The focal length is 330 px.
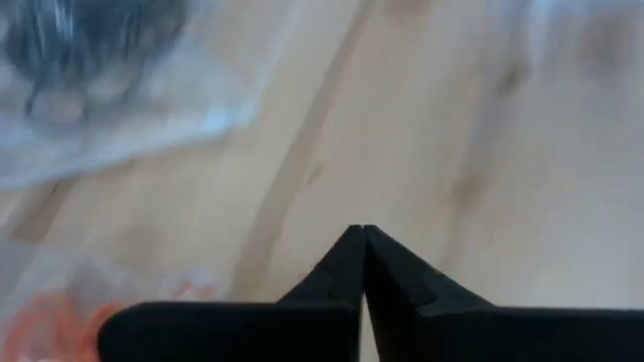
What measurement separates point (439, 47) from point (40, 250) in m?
0.269

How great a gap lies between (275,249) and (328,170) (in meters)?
0.055

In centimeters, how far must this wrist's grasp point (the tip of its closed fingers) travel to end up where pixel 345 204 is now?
8.1

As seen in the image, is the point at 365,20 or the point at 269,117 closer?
the point at 269,117

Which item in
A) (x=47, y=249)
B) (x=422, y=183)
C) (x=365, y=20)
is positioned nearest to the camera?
(x=47, y=249)

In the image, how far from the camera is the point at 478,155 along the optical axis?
215mm

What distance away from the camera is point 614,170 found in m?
0.231

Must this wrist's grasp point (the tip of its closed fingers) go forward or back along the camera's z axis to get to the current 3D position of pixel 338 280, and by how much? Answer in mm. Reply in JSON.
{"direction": "back", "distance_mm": 43}

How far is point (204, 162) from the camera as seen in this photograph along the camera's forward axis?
0.600ft

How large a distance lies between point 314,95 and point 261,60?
4.0 cm

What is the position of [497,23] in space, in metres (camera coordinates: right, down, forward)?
(0.134, -0.125, 0.251)

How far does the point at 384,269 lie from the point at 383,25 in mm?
209

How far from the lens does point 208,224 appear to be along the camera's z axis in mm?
174

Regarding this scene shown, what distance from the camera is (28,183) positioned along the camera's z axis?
16.4 cm

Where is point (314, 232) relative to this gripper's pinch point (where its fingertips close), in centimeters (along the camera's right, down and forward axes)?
(-1.6, 0.8, 7.3)

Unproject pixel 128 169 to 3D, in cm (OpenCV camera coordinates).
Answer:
(-10.6, -0.8, 17.5)

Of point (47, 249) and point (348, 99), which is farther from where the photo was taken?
point (348, 99)

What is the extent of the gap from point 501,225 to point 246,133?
0.550 feet

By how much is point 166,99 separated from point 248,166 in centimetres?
5.8

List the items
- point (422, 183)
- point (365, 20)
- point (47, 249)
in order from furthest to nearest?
1. point (365, 20)
2. point (422, 183)
3. point (47, 249)

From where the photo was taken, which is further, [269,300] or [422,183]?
[422,183]

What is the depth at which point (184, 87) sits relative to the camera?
181 millimetres

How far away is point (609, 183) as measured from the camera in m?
0.227

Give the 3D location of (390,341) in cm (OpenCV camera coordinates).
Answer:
(1.4, 3.4, 6.9)

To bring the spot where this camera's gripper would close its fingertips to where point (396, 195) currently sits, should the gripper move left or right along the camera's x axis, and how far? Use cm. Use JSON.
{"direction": "right", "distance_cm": 3.3}

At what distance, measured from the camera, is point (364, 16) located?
231 mm

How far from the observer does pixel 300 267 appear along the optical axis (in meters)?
0.176
